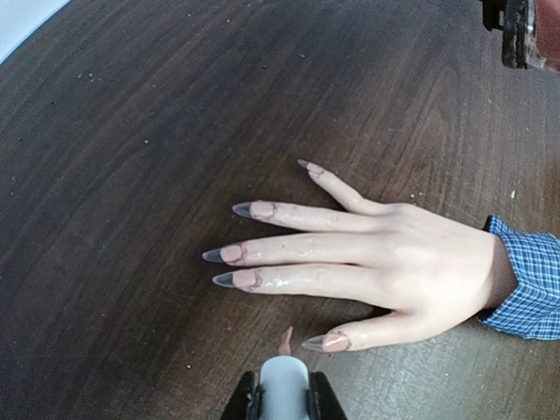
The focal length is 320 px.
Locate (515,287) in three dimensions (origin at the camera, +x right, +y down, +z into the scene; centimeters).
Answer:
(15.0, 4.8, 15.9)

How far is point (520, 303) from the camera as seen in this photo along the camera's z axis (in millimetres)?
148

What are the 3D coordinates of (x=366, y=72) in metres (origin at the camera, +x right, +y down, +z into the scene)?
(0.076, -0.123, 0.257)

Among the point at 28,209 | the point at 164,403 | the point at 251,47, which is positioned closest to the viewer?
the point at 164,403

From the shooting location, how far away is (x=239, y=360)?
169 mm

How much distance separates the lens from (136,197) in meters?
0.196

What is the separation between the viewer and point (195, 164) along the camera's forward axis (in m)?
0.208

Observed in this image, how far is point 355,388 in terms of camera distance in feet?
0.553

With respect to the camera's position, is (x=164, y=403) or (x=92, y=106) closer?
(x=164, y=403)

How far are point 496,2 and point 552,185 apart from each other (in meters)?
0.228

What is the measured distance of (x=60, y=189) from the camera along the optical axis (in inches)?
7.52

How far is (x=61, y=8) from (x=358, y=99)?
354 millimetres

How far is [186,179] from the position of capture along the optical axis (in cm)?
20.3

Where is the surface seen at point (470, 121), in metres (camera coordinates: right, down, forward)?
(0.178, -0.084, 0.253)

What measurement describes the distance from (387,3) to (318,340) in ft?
1.195

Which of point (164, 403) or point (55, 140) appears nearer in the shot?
point (164, 403)

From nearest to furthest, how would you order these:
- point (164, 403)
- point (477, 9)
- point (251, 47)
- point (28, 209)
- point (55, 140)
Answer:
point (164, 403) → point (28, 209) → point (55, 140) → point (251, 47) → point (477, 9)

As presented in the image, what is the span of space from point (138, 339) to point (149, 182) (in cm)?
10.2

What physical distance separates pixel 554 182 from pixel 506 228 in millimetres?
119

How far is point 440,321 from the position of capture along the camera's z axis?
16.4 centimetres

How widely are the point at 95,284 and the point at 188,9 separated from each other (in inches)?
10.44

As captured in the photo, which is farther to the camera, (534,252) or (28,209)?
(28,209)

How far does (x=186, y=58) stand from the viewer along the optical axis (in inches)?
9.50
